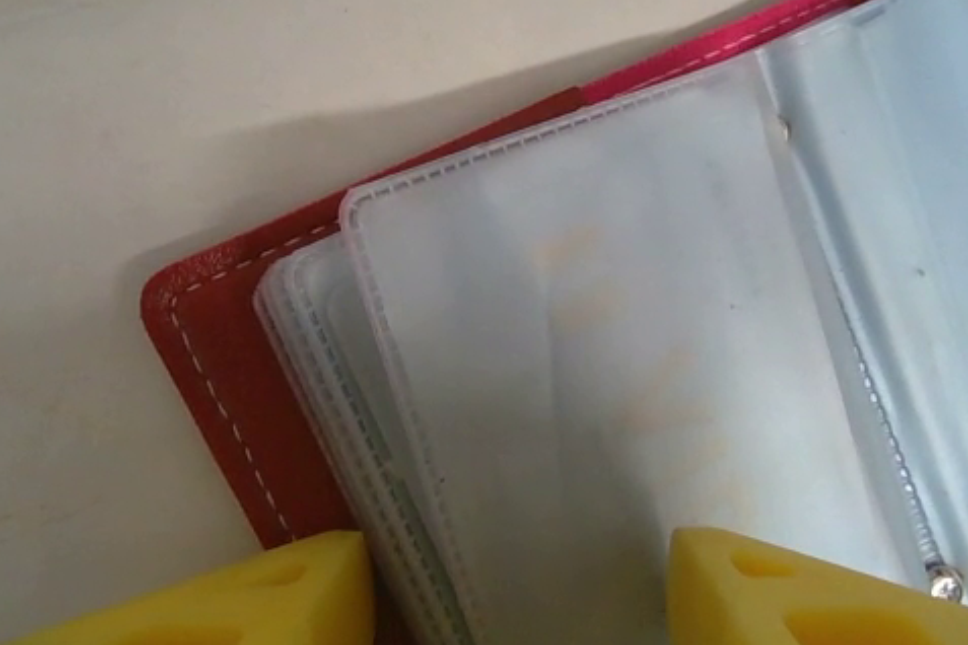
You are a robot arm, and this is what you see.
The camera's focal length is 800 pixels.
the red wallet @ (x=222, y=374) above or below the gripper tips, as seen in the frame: Above.
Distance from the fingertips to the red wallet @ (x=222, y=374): 0.04 m.
